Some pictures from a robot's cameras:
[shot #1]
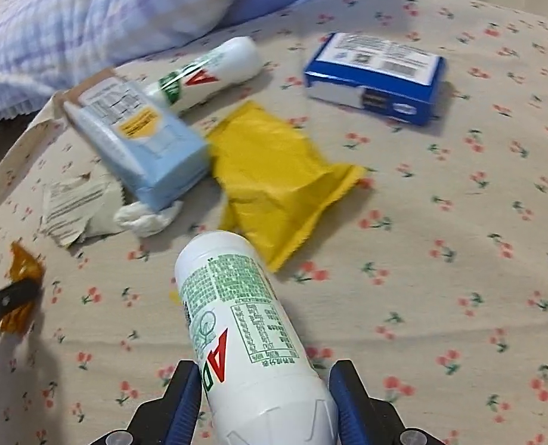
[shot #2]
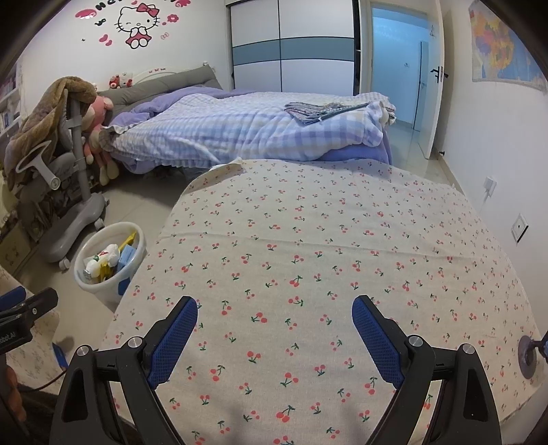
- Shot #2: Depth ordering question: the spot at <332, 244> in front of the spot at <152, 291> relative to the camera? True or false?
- False.
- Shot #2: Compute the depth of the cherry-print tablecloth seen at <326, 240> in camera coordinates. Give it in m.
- Around 0.312 m.
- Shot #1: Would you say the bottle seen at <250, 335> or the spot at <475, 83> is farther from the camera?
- It would be the spot at <475, 83>.
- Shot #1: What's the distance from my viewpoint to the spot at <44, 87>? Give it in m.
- Somewhere near 0.522 m.
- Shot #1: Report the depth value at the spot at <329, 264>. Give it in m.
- Depth: 0.199 m.
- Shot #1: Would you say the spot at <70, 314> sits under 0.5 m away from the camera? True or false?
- True.
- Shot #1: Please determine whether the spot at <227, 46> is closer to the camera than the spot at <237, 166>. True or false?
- False.
